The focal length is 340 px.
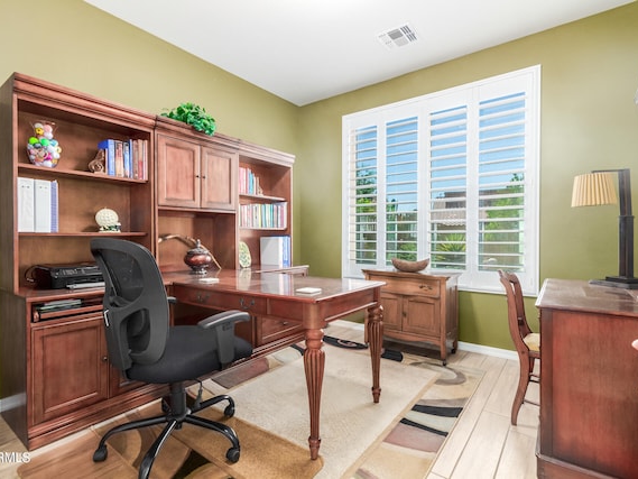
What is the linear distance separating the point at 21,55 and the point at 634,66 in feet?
15.2

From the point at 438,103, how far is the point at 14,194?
12.3 feet

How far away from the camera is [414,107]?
3820mm

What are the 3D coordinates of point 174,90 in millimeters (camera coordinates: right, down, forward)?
(-1420, -1461, 3265)

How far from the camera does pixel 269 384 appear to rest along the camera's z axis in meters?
2.65

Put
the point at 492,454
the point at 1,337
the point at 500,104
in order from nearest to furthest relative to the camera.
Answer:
1. the point at 492,454
2. the point at 1,337
3. the point at 500,104

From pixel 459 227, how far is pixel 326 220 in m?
1.71

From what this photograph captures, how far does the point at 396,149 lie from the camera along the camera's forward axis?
13.0 ft

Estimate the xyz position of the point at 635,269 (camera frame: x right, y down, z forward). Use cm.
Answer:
(253, 24, 276)

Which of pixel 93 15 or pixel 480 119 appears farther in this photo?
pixel 480 119

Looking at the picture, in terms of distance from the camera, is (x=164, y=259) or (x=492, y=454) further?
(x=164, y=259)

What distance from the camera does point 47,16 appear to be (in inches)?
95.1

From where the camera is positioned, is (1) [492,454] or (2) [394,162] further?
(2) [394,162]

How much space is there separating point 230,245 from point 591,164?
330 centimetres

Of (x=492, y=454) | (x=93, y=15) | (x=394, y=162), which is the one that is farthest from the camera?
(x=394, y=162)

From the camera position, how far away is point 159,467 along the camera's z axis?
1696mm

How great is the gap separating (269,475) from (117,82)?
10.3ft

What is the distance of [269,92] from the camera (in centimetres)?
435

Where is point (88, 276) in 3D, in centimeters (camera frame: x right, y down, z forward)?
(-152, 24, 218)

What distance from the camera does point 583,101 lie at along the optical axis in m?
2.95

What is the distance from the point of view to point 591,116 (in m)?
2.92

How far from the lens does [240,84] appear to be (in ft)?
13.0

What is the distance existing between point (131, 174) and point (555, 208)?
3615 millimetres
